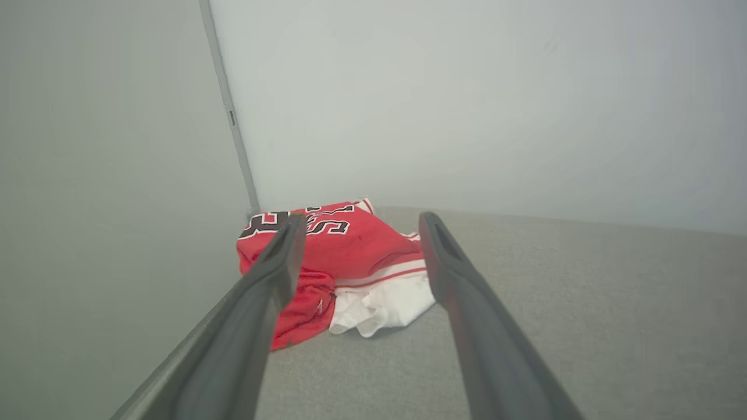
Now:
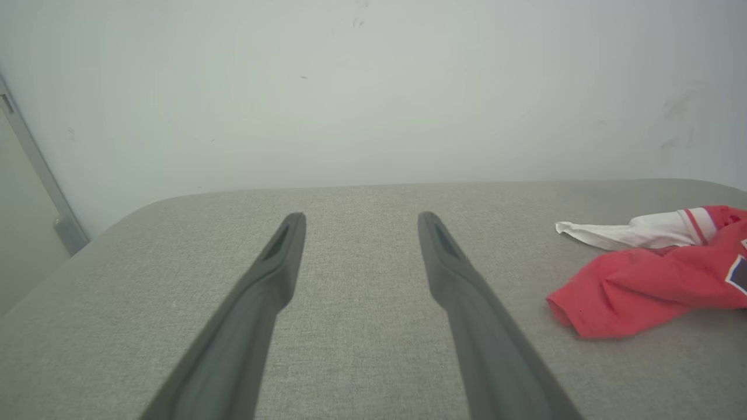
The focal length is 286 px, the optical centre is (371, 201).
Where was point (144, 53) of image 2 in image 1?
[341, 81]
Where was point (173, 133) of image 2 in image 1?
[350, 149]
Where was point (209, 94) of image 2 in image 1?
[388, 117]
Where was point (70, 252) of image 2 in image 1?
hidden
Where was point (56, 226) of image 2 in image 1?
[248, 215]
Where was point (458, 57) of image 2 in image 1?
[666, 82]
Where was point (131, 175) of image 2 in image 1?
[310, 182]
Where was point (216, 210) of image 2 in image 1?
[400, 225]
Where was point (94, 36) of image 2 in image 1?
[304, 67]
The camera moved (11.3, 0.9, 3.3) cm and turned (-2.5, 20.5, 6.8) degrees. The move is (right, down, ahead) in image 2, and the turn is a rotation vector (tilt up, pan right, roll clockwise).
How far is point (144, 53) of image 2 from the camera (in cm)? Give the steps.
Match in image 1: (341, 81)
Lens distortion: too large to triangulate
Estimated depth ≈ 51.4 cm
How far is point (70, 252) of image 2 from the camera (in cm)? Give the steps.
Match in image 1: hidden, so can't triangulate
Estimated depth ≈ 67.2 cm
